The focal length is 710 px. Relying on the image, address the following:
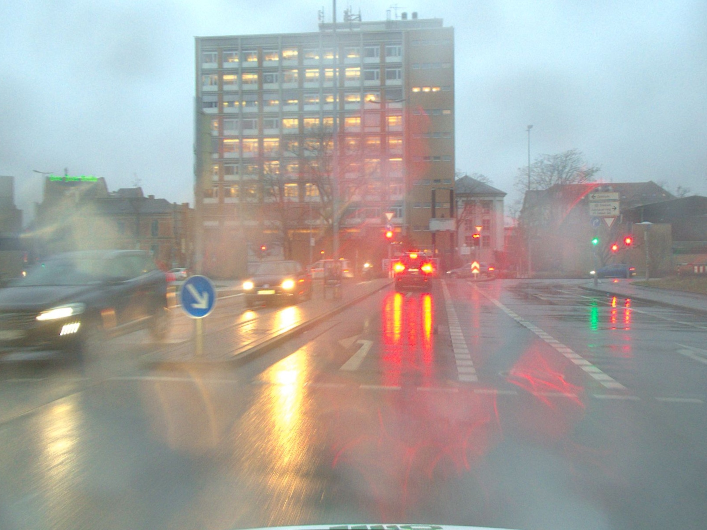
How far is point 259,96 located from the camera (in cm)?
1021

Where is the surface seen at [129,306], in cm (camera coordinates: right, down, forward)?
(-320, 56, 1015)

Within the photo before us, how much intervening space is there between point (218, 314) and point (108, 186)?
230 centimetres

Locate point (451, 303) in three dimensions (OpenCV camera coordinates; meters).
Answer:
(6.94, 2.61, 50.60)

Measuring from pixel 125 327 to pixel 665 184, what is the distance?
37.3 m

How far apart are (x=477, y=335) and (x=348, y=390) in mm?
46099

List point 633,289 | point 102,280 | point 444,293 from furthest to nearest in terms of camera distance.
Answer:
point 444,293 > point 633,289 > point 102,280

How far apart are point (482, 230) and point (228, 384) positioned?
147 feet

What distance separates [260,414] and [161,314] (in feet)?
6.47

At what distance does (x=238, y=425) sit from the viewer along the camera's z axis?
10.2 m

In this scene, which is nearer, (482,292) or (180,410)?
(180,410)

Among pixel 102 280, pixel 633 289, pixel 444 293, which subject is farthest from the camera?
pixel 444 293

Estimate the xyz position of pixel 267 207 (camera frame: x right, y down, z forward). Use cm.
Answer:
(-126, -80, 1041)

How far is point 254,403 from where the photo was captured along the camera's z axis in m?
10.2

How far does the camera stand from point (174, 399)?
1008 centimetres

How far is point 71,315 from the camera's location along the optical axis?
10846mm

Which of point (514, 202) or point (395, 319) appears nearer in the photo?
point (514, 202)

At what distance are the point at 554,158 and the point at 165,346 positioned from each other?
35.9 m

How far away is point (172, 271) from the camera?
33.6 feet

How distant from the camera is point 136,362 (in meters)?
10.0

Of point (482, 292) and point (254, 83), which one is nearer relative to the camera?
point (254, 83)

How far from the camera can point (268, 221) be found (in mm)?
10452

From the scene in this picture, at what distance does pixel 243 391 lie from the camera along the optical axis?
10243 millimetres
